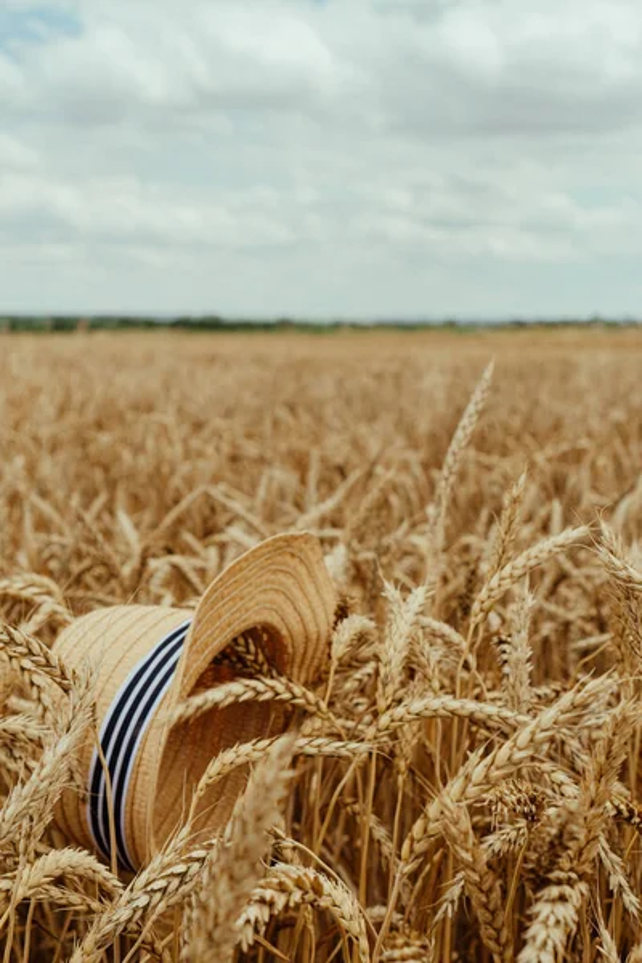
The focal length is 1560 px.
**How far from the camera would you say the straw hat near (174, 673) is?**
Around 101.6 cm.

